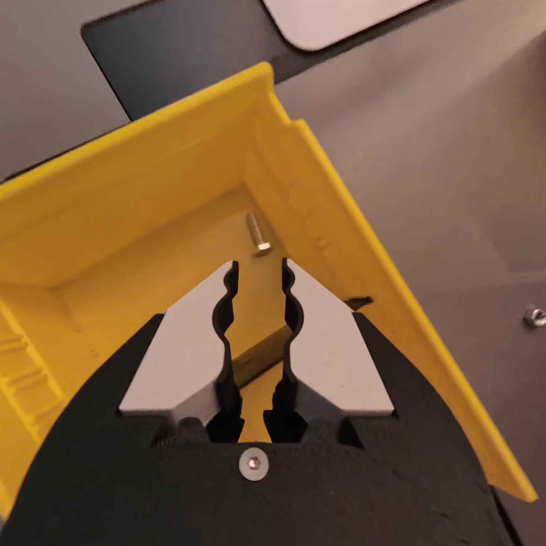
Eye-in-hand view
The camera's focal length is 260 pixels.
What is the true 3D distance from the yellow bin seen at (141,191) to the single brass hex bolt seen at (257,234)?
9.3 cm

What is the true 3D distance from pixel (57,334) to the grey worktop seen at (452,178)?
37.9 cm

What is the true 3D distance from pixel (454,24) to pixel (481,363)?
35.8 cm

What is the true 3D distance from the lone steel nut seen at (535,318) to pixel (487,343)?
5.9 cm

